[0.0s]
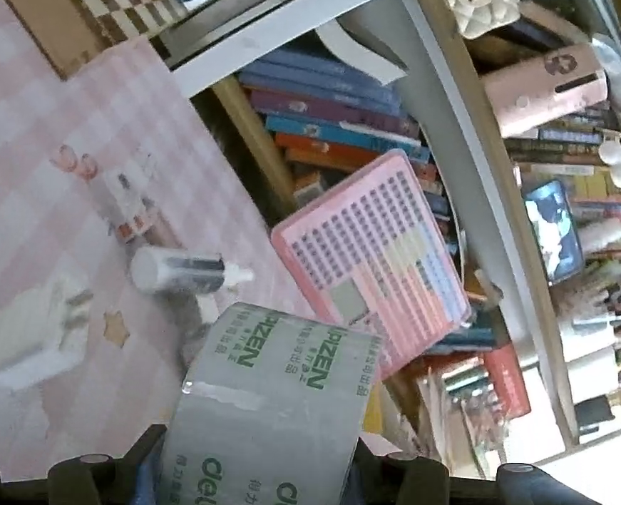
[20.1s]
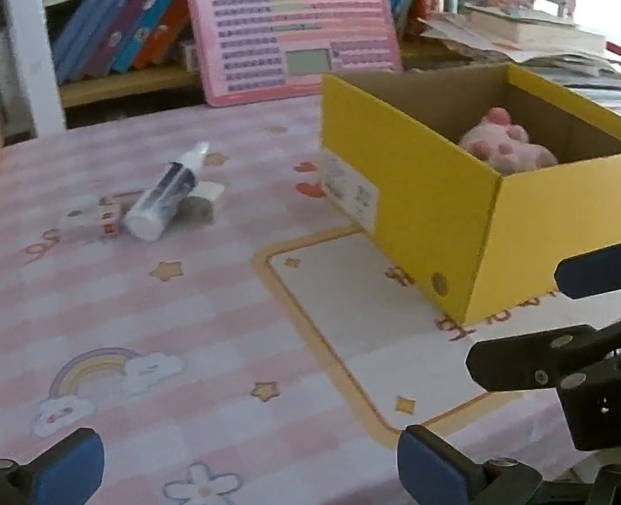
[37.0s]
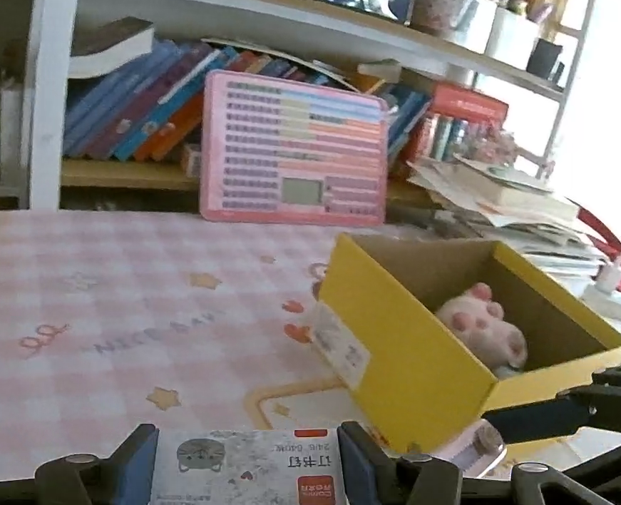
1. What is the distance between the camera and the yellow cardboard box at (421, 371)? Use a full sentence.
The yellow cardboard box at (421, 371) has a depth from the camera of 39.6cm.
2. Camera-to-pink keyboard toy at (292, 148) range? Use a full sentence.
From where the picture was taken, the pink keyboard toy at (292, 148) is about 79.3cm away.
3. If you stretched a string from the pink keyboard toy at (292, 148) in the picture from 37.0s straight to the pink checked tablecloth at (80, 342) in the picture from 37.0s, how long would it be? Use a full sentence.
The direct distance between the pink keyboard toy at (292, 148) in the picture from 37.0s and the pink checked tablecloth at (80, 342) in the picture from 37.0s works out to 46.3cm.
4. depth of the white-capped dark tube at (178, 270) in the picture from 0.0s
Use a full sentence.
The white-capped dark tube at (178, 270) in the picture from 0.0s appears at a camera distance of 37.2cm.
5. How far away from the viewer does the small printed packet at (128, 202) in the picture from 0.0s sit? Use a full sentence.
The camera sees the small printed packet at (128, 202) in the picture from 0.0s at a depth of 38.2cm.
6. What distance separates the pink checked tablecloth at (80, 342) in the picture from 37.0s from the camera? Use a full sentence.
From the lens, the pink checked tablecloth at (80, 342) in the picture from 37.0s is about 43.5cm away.
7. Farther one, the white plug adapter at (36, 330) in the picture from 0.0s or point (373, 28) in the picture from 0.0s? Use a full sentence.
Between point (373, 28) in the picture from 0.0s and the white plug adapter at (36, 330) in the picture from 0.0s, the one that lies farther from the camera is point (373, 28) in the picture from 0.0s.
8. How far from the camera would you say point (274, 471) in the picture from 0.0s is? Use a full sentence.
Measured from the camera, point (274, 471) in the picture from 0.0s is 10.9cm away.
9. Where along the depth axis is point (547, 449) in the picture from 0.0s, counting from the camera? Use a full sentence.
Relative to the camera, point (547, 449) in the picture from 0.0s sits at a depth of 110.5cm.
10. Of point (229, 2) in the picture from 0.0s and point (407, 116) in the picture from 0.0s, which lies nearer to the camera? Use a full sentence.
Weighing point (229, 2) in the picture from 0.0s against point (407, 116) in the picture from 0.0s for camera distance, the nearer is point (229, 2) in the picture from 0.0s.
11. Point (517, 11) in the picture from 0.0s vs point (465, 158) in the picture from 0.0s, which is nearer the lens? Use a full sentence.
Of point (517, 11) in the picture from 0.0s and point (465, 158) in the picture from 0.0s, nearest the camera position is point (517, 11) in the picture from 0.0s.
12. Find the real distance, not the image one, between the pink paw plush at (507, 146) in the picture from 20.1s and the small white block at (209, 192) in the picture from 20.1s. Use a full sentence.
In the real scene, the pink paw plush at (507, 146) in the picture from 20.1s and the small white block at (209, 192) in the picture from 20.1s are separated by 27.7cm, point to point.
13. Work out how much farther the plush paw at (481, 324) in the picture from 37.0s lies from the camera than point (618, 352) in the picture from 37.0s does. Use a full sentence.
The additional distance from the camera to the plush paw at (481, 324) in the picture from 37.0s, beyond point (618, 352) in the picture from 37.0s, is 8.4cm.
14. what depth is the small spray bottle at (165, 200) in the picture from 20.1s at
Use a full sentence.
The z-distance from the camera to the small spray bottle at (165, 200) in the picture from 20.1s is 43.2cm.
